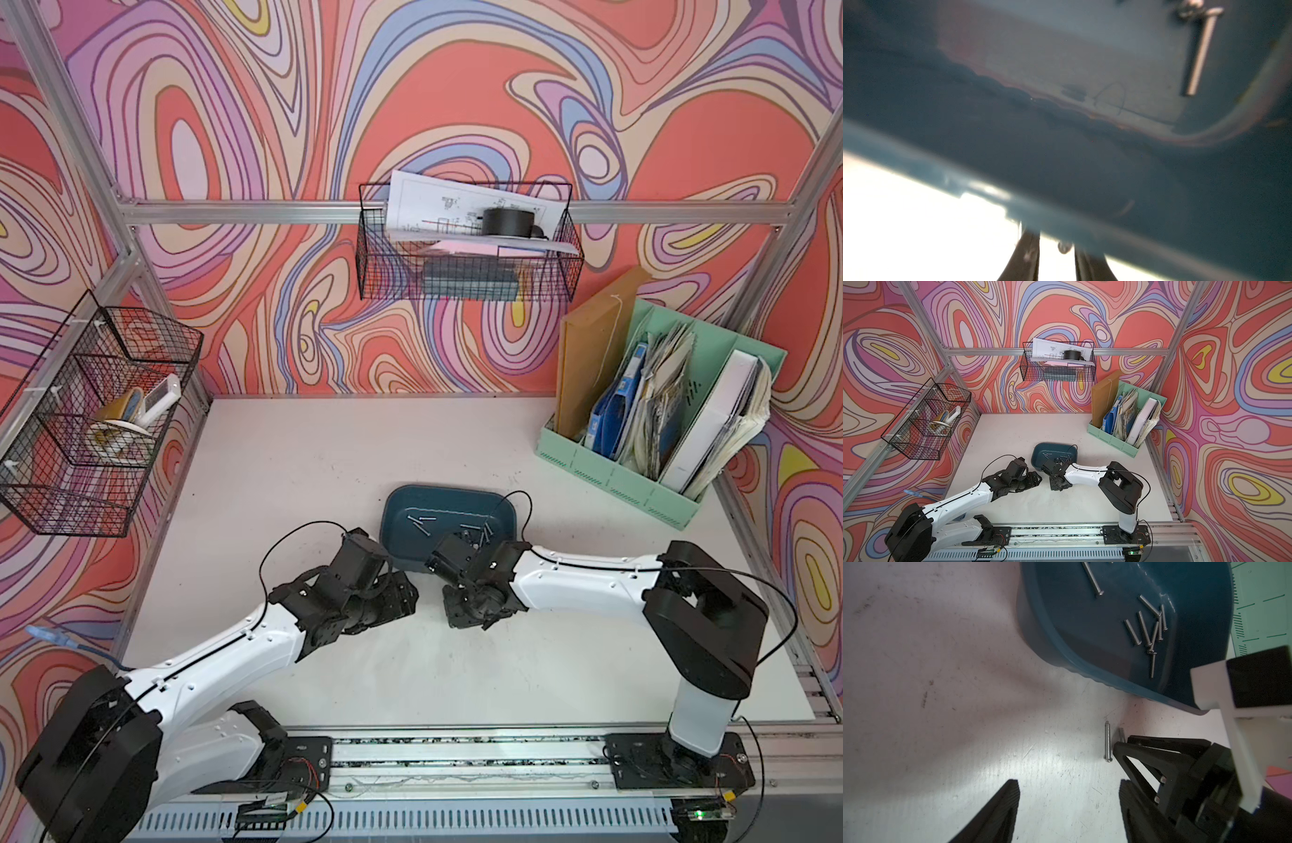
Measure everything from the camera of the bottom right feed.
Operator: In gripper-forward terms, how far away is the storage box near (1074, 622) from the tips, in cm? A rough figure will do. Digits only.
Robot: 11
